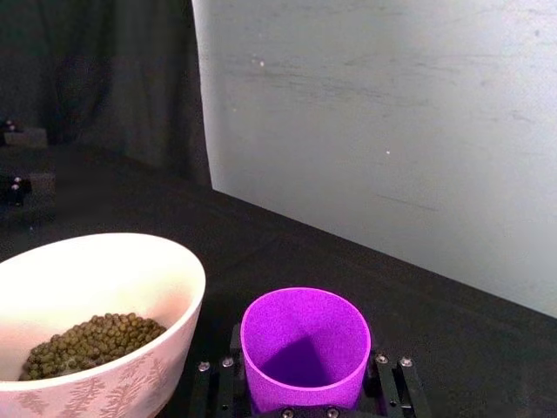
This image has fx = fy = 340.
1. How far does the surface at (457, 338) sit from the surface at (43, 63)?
They're about 843 millimeters apart.
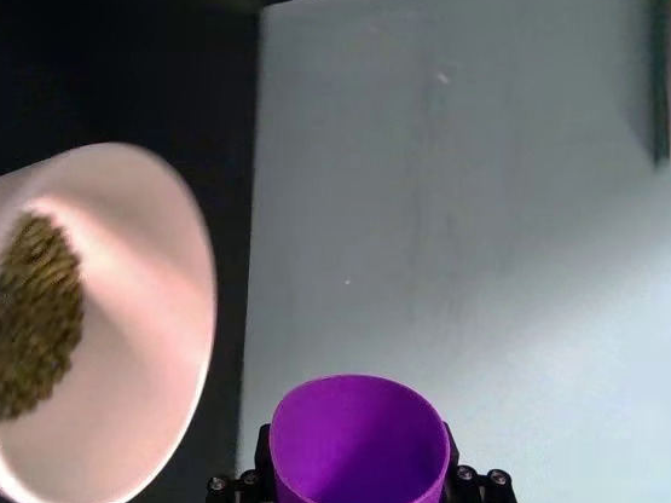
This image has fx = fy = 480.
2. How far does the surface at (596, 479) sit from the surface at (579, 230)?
They're about 346 millimeters apart.
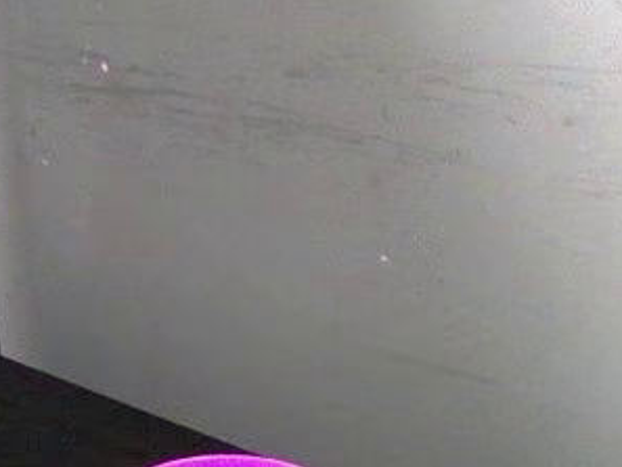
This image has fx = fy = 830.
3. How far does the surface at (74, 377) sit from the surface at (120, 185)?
They're about 263 millimeters apart.
